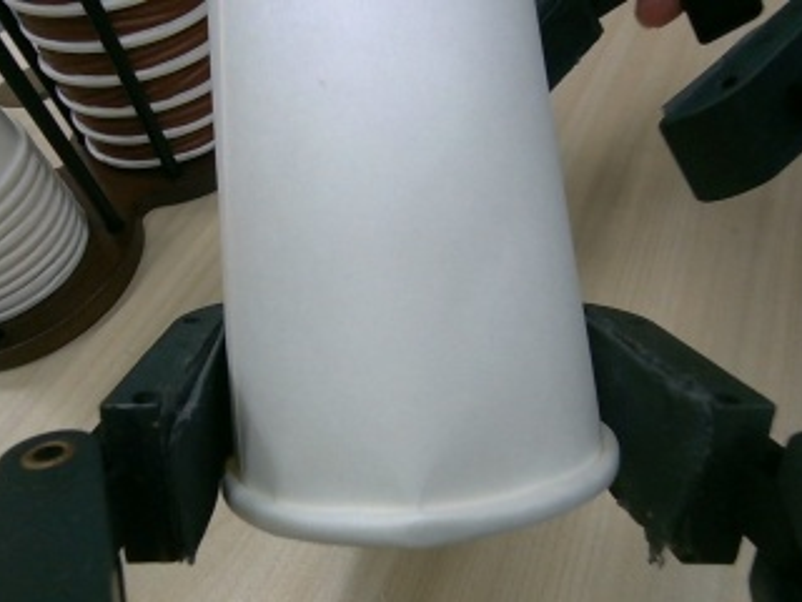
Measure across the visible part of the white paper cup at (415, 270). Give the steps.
Real span ≈ 4.9 cm
Endpoints: (223, 276), (571, 266)
Span in pixels = √((571 − 223)² + (276 − 266)²) = 348 px
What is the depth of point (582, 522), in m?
0.157
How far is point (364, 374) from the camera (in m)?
0.066
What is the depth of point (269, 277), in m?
0.072
